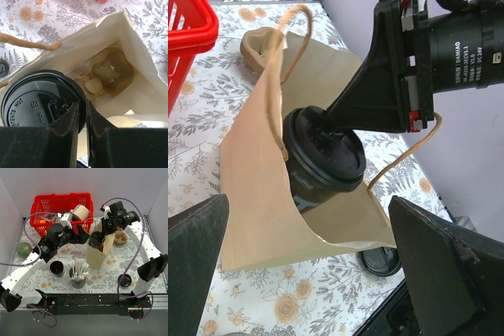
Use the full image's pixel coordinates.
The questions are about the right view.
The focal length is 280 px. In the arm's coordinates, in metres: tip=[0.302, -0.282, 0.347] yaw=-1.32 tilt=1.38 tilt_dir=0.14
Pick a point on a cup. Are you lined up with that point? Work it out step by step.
Cup: pixel (324, 163)
Going straight down, the gripper lands at: (199, 269)
Offset right in the image ≈ 0.040 m
Offset up in the image ≈ 0.056 m
Image right, in the arm's axes = (cos(yaw), sin(yaw)) = (cos(-1.32), sin(-1.32)) = (0.248, -0.969)
Image up, in the arm's axes = (-sin(yaw), cos(yaw)) = (0.969, 0.248)
Move = offset right × image right + offset up × image up = 0.040 × (0.248, -0.969) + 0.056 × (0.969, 0.248) = (0.064, -0.025) m
Goal = tip + move = (0.302, -0.282) + (0.064, -0.025) = (0.366, -0.307) m
Distance to move = √(0.064² + (-0.025)²) = 0.069 m
Lined up (within 0.02 m)? 0.069 ≥ 0.02, so no
